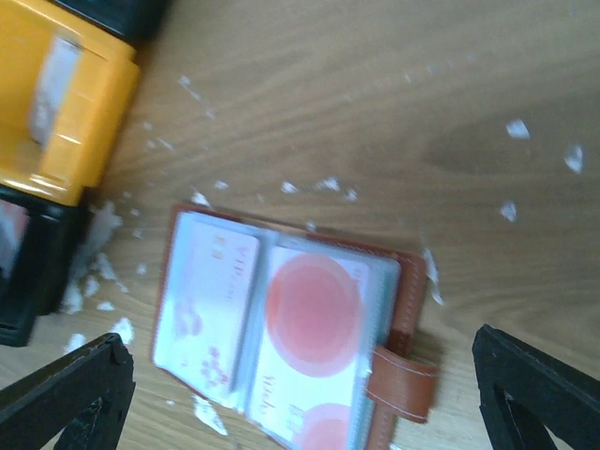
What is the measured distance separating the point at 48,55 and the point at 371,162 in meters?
0.343

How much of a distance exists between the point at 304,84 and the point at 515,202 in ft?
0.386

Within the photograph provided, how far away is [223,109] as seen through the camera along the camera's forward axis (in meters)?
0.225

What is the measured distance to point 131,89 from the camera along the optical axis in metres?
0.276

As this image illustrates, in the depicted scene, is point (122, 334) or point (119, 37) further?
point (122, 334)

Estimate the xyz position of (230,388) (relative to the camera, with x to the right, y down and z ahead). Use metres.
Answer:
(-0.037, 0.083, 0.187)

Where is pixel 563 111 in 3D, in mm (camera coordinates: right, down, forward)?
(94, -41, 130)

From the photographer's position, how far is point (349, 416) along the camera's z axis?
147mm

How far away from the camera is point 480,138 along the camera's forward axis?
0.473 feet

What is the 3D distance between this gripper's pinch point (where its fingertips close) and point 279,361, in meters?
0.083

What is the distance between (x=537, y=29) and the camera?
13.7 cm

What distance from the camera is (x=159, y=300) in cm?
24.0

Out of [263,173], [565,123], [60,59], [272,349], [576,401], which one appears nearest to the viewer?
[576,401]

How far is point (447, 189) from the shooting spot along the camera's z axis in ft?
0.490

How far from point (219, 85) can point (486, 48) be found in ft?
0.497

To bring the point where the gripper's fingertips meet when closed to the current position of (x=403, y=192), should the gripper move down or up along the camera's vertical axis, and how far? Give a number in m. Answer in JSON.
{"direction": "up", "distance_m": 0.048}

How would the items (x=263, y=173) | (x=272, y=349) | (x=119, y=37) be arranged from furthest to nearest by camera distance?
(x=119, y=37)
(x=263, y=173)
(x=272, y=349)

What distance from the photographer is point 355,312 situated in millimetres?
150

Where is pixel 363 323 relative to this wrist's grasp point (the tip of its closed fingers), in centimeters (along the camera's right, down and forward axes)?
(2.4, 0.6, 5.2)

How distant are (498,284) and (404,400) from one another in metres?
0.056

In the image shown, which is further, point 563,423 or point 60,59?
point 60,59

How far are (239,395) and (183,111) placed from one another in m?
0.181

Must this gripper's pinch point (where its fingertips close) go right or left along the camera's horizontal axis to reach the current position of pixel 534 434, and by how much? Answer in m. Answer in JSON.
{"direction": "right", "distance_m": 0.050}

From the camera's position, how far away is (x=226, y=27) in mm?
231

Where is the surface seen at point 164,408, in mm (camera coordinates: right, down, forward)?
(-86, 114, 228)

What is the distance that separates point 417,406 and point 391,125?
11.6cm

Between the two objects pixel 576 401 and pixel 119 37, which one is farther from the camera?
pixel 119 37
